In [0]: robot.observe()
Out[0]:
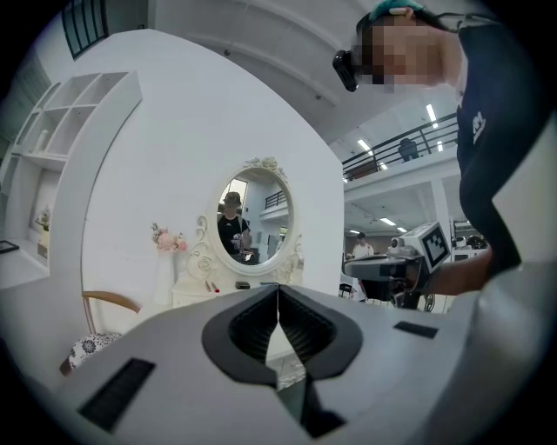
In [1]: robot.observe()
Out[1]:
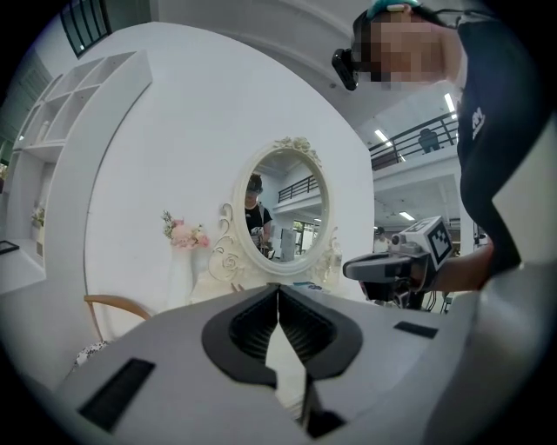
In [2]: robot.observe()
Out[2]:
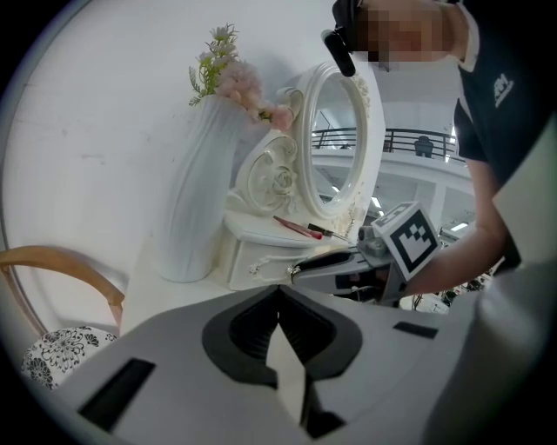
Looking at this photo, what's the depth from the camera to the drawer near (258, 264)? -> ~169 millimetres
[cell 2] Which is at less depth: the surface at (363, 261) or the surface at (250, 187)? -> the surface at (363, 261)
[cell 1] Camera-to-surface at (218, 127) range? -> ~521 millimetres
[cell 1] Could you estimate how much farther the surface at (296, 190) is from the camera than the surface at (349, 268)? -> ~516 millimetres
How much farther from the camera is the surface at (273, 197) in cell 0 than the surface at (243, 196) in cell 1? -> 338 millimetres
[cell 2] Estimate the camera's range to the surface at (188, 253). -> ~140 millimetres
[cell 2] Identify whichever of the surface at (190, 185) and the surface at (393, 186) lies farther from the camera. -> the surface at (393, 186)
